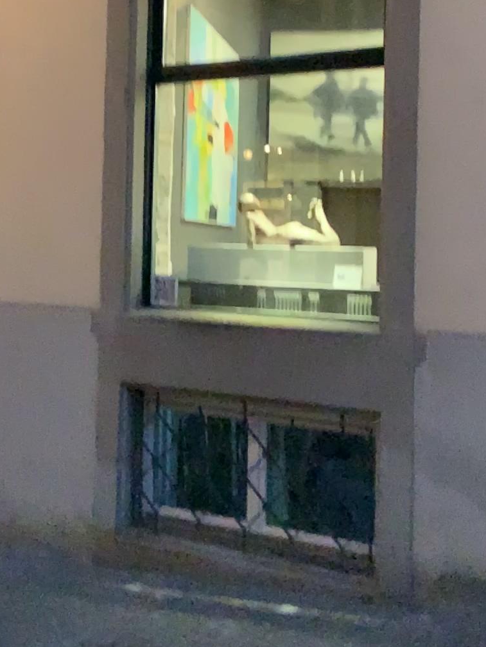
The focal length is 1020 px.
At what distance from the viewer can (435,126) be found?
4.77 m

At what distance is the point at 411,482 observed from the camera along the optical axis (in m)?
4.94

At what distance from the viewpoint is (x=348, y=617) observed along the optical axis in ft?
15.1

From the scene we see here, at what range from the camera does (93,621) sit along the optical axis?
4.56 m

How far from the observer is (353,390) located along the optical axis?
507 cm

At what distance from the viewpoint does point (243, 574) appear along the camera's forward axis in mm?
5176

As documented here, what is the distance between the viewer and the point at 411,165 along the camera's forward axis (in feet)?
15.8
